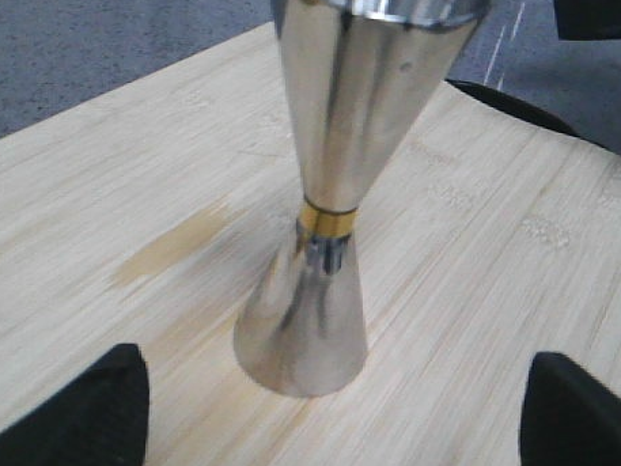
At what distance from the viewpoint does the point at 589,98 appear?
403mm

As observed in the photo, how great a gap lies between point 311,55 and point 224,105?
18.1 cm

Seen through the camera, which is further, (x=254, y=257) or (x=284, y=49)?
(x=254, y=257)

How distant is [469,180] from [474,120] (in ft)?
0.176

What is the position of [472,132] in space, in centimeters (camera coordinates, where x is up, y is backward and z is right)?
(4.8, -31.6, 7.8)

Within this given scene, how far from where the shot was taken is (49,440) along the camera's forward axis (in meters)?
0.083

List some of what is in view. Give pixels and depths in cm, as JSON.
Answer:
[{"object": "jigger", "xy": [341, 165], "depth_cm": 14.8}]

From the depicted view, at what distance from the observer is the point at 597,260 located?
25.6 centimetres

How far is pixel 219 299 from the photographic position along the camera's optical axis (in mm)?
216

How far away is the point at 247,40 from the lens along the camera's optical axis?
1.159ft

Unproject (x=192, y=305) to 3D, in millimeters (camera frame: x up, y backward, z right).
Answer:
(-22, -213, -37)

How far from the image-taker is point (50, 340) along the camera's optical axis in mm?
196

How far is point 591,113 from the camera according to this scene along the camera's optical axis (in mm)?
389

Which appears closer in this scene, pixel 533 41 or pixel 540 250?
pixel 540 250

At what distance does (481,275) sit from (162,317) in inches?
4.42

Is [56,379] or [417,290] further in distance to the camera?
[417,290]

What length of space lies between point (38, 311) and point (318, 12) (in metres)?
0.132

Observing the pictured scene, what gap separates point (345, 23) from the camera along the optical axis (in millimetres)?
118
